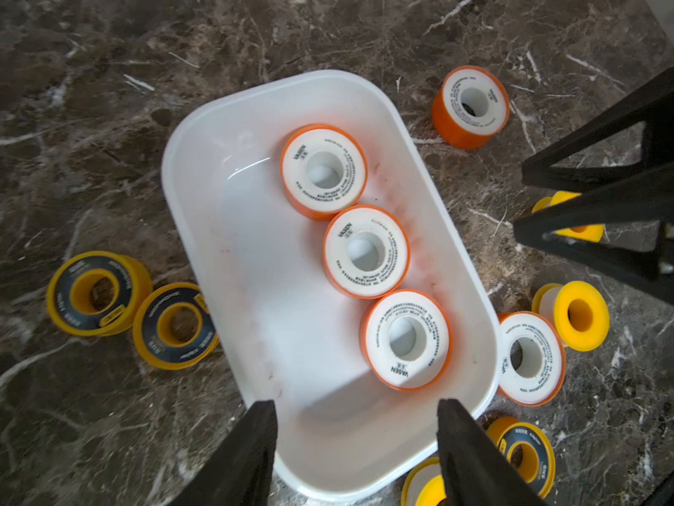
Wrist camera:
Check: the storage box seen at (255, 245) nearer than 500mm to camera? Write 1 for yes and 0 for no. 1
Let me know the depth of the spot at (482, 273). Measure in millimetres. Roughly 263mm
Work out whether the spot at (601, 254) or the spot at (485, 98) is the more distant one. The spot at (485, 98)
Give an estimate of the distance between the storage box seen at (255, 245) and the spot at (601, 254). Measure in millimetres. Roughly 227mm
